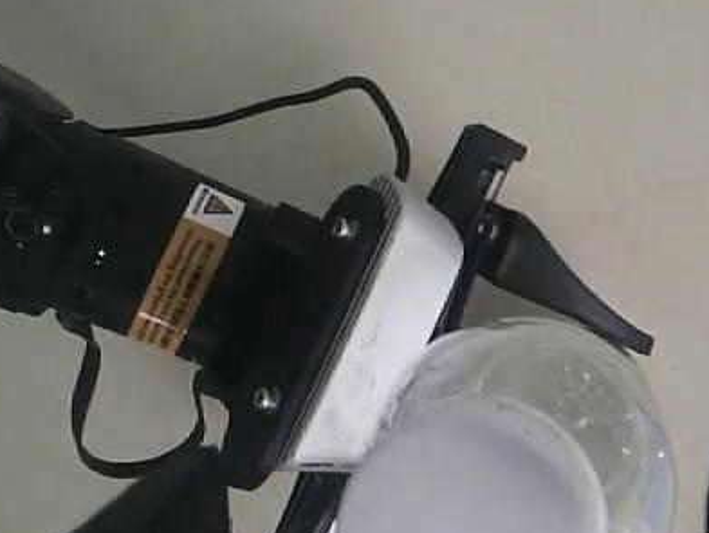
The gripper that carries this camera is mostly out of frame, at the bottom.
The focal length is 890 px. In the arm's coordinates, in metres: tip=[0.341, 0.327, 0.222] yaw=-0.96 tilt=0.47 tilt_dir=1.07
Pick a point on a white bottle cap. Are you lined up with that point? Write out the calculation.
White bottle cap: pixel (473, 519)
Where the gripper would land: (486, 496)
Error right in the image ≈ -0.001 m
Error up in the image ≈ -0.004 m
Image right, in the arm's axes = (cos(yaw), sin(yaw)) = (cos(-0.96), sin(-0.96)) = (0.574, -0.819)
Image up, in the arm's axes = (-sin(yaw), cos(yaw)) = (0.819, 0.574)
Move = error right × image right + error up × image up = -0.001 × (0.574, -0.819) + (-0.004) × (0.819, 0.574) = (-0.004, -0.001) m
New position = tip + move = (0.341, 0.327) + (-0.004, -0.001) = (0.337, 0.326) m
Distance to move = √((-0.004)² + (-0.001)²) = 0.004 m
Lined up (within 0.02 m)? 0.004 < 0.02, so yes
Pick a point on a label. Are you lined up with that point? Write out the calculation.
Label: pixel (201, 239)
Where the gripper would land: (486, 496)
Error right in the image ≈ -0.108 m
Error up in the image ≈ 0.049 m
Image right, in the arm's axes = (cos(yaw), sin(yaw)) = (cos(-0.96), sin(-0.96)) = (0.574, -0.819)
Image up, in the arm's axes = (-sin(yaw), cos(yaw)) = (0.819, 0.574)
Move = error right × image right + error up × image up = -0.108 × (0.574, -0.819) + 0.049 × (0.819, 0.574) = (-0.022, 0.117) m
New position = tip + move = (0.341, 0.327) + (-0.022, 0.117) = (0.319, 0.444) m
Distance to move = √((-0.022)² + 0.117²) = 0.119 m
Lined up (within 0.02 m)? 0.119 ≥ 0.02, so no
